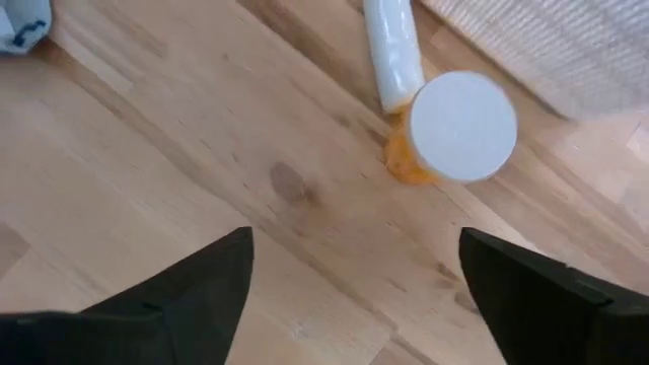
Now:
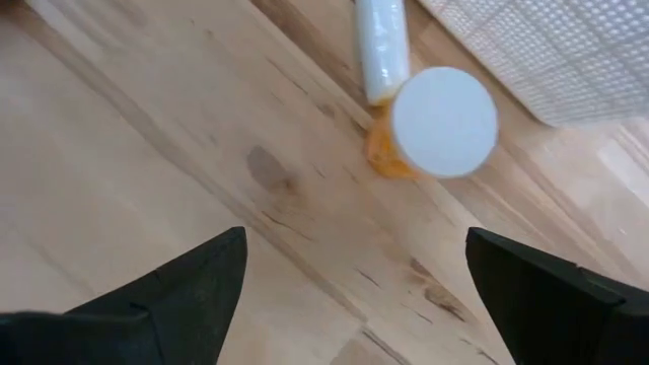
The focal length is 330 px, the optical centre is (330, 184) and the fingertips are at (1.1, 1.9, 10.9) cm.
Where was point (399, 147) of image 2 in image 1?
[418, 155]
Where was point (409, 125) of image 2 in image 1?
[427, 132]
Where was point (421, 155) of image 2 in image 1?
[442, 161]
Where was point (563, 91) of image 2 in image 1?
[583, 84]
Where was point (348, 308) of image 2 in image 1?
[378, 317]
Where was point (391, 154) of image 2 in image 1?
[411, 162]
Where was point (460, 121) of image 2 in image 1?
[479, 124]
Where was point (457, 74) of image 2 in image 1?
[473, 77]
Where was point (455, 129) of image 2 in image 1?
[475, 132]
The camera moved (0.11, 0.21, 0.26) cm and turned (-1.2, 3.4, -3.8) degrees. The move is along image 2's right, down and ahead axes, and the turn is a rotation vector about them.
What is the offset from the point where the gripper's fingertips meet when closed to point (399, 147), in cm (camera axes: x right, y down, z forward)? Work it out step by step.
Same point in image 1: (418, 155)
Lens distortion: small
Without the rotation = (418, 155) rotated by (1.2, -3.4, 3.8) degrees = (399, 154)
Parallax in y = 154 - 147 = 7 px, too small to triangulate
Depth by eye ≈ 13.2 cm
Right of the camera = (x - centre x) · depth / focal length = (399 - 330) · 13.2 / 330 = 2.8 cm
Down from the camera = (y - centre y) · depth / focal length = (147 - 184) · 13.2 / 330 = -1.5 cm
Offset = (right, down, depth) - fingertips = (2.8, -1.5, 13.2) - (1.1, 1.9, 10.9) = (1.7, -3.4, 2.3) cm
If I closed now, would that point be between the fingertips? no
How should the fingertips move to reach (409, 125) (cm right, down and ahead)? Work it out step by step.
Same point in image 1: (427, 132)
Lens distortion: small
Without the rotation = (427, 132) rotated by (1.2, -3.4, 3.8) degrees = (410, 132)
Parallax in y = 132 - 125 = 7 px, too small to triangulate
Depth by eye ≈ 13.1 cm
Right of the camera = (x - centre x) · depth / focal length = (409 - 330) · 13.1 / 330 = 3.1 cm
Down from the camera = (y - centre y) · depth / focal length = (125 - 184) · 13.1 / 330 = -2.3 cm
Offset = (right, down, depth) - fingertips = (3.1, -2.3, 13.1) - (1.1, 1.9, 10.9) = (2.0, -4.2, 2.2) cm
If I closed now, would that point be between the fingertips? no
